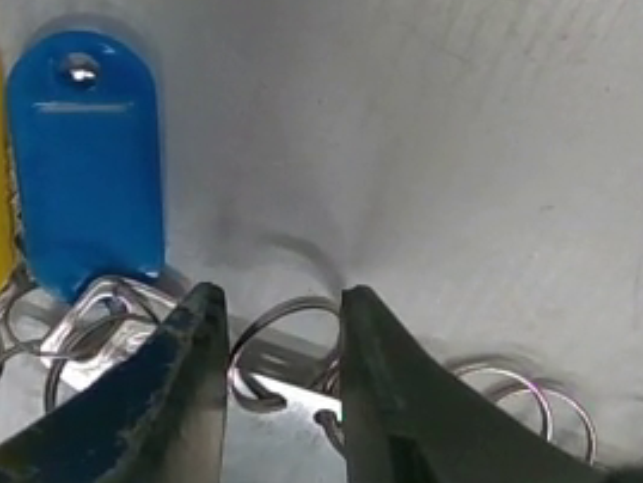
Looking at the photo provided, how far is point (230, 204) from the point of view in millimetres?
150

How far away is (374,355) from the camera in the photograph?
11.2 centimetres

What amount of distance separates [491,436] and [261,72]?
0.071 meters

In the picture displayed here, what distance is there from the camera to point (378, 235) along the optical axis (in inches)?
6.09

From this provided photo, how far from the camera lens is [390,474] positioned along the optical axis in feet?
0.268

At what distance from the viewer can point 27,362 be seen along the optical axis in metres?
0.164

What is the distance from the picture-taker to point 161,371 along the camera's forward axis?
105 mm

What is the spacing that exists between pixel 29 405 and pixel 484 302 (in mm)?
84

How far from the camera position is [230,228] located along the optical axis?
0.152 metres

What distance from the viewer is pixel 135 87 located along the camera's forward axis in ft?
0.449

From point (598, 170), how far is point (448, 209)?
0.081ft

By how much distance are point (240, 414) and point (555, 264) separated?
0.207ft

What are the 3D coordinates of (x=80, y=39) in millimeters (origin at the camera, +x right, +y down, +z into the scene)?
(-35, -29, 133)

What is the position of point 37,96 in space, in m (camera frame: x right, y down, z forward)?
(-0.042, -0.021, 0.136)

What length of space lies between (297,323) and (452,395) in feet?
0.217

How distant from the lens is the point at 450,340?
0.167 m

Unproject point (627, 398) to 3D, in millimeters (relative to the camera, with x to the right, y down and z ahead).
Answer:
(57, 29, 176)

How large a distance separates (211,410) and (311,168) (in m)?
0.049
